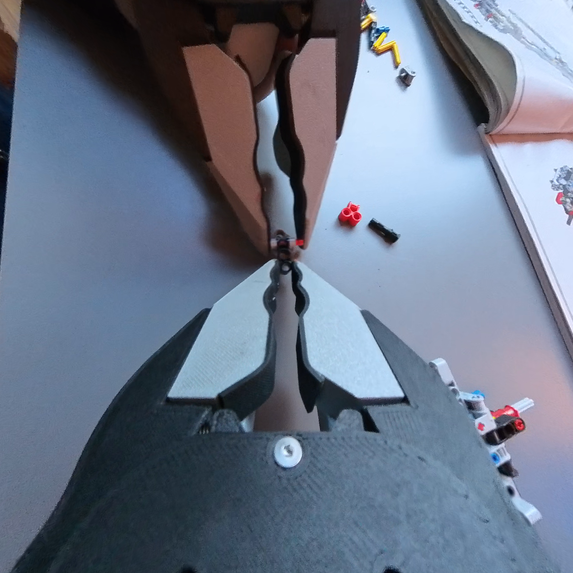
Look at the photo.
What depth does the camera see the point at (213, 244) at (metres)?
about 0.159 m

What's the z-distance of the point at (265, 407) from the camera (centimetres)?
about 14.0 cm

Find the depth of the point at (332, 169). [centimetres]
about 18.9 cm

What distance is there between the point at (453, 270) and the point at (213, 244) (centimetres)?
about 17.7 cm

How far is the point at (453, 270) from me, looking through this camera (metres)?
about 0.183 m

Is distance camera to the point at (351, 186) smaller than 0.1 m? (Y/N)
N

